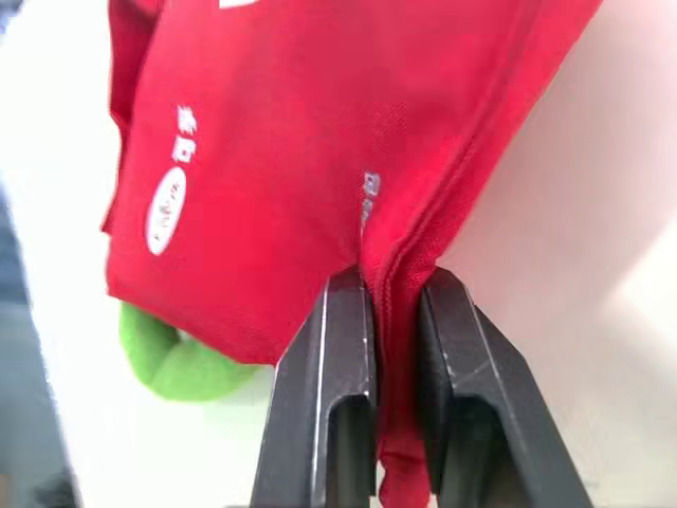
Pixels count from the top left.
[request] Give me the range from the camera to point column 647, row 71.
A: 147 millimetres
B: 364 millimetres
C: 231 millimetres
D: 93 millimetres
[reply] D: 93 millimetres
[request] Is the separation between point column 461, row 213 and the camera under 44 millimetres?
A: Yes
B: No
[reply] B: No
[request] Between point column 381, row 279 and point column 560, row 311, which is at greater depth?
A: point column 560, row 311
B: point column 381, row 279
[reply] A: point column 560, row 311
[request] Find the depth of point column 628, row 399.
A: 83 millimetres
B: 38 millimetres
[reply] A: 83 millimetres
